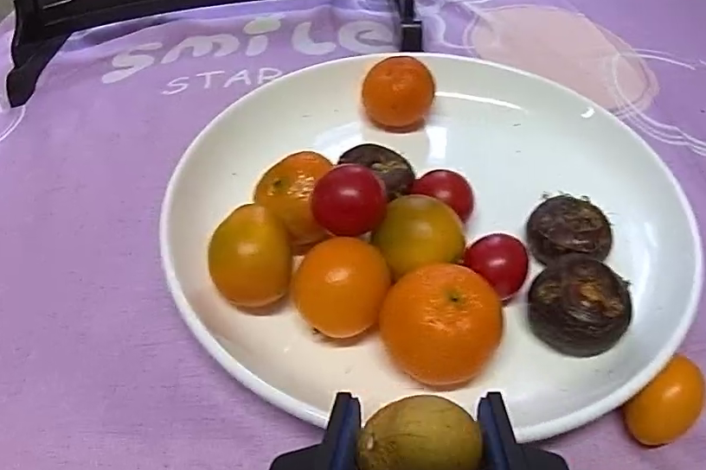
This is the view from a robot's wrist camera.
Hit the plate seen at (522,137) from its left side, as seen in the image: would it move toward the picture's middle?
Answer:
no
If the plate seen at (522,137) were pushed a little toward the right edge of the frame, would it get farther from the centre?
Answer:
yes
